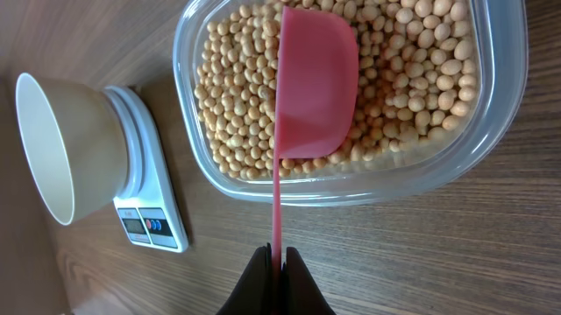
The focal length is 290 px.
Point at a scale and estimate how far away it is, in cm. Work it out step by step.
Pixel: (145, 200)
Edge pixels: (112, 86), (158, 248)
Span in pixels = sqrt((158 - 112)^2 + (248 - 86)^2) = 168 px
Actual span: about 21.4 cm
Depth = focal length * actual span / span in pixels = 290 * 21.4 / 168 = 36.9 cm
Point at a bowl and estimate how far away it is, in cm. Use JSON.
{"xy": [404, 174], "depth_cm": 10.6}
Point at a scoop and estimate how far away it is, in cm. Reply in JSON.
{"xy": [318, 52], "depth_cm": 10.7}
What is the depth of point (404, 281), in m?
0.18
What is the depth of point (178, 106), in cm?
30.6
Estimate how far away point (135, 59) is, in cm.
34.4
